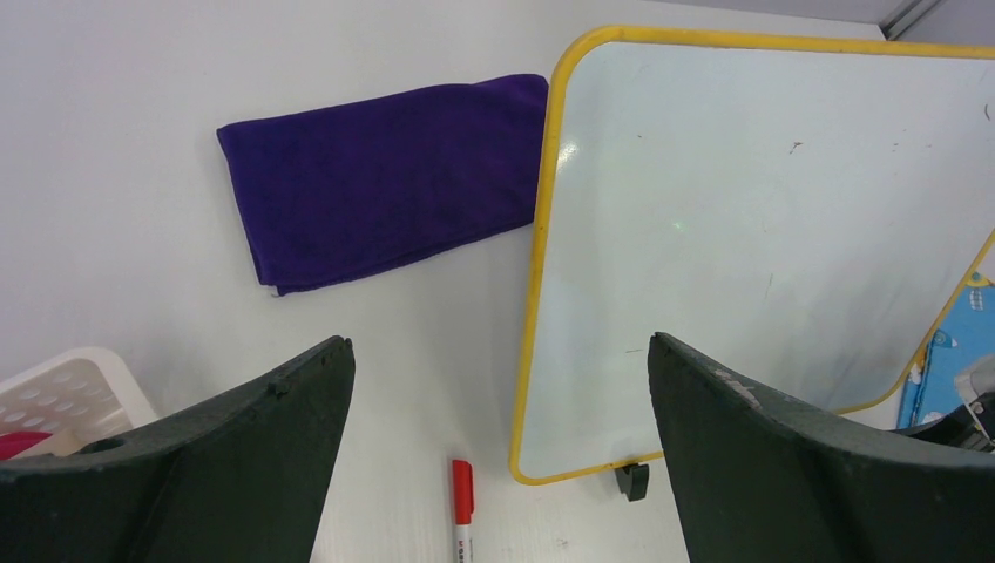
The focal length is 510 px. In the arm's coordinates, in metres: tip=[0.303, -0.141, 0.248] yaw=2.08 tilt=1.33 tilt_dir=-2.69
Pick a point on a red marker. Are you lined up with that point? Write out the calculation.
Red marker: pixel (461, 468)
Where the gripper would land if lowered straight down: (427, 448)
Error right in the picture ~ 0.023 m
Error up in the picture ~ -0.014 m
Picture right, in the arm's axes = (cos(yaw), sin(yaw)) = (cos(2.08), sin(2.08)) = (-0.487, 0.873)
Picture up, in the arm's axes = (-sin(yaw), cos(yaw)) = (-0.873, -0.487)
Move = error right * picture right + error up * picture up = 0.023 * (-0.487, 0.873) + (-0.014) * (-0.873, -0.487) = (0.001, 0.027) m
Target = tip + move = (0.303, -0.141) + (0.001, 0.027) = (0.304, -0.114) m
Length of the move = sqrt(0.001**2 + 0.027**2) = 0.027 m
Lined up (within 0.02 m)? 0.027 >= 0.02, so no
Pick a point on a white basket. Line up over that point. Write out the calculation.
White basket: pixel (78, 393)
Where the gripper would land if lowered straight down: (427, 448)
Error right in the picture ~ -0.196 m
Error up in the picture ~ 0.018 m
Picture right, in the arm's axes = (cos(yaw), sin(yaw)) = (cos(2.08), sin(2.08)) = (-0.487, 0.873)
Picture up, in the arm's axes = (-sin(yaw), cos(yaw)) = (-0.873, -0.487)
Move = error right * picture right + error up * picture up = -0.196 * (-0.487, 0.873) + 0.018 * (-0.873, -0.487) = (0.080, -0.180) m
Target = tip + move = (0.303, -0.141) + (0.080, -0.180) = (0.383, -0.321) m
Length of the move = sqrt(0.080**2 + (-0.180)**2) = 0.197 m
Lined up before moving (within 0.02 m)? 0.197 >= 0.02, so no
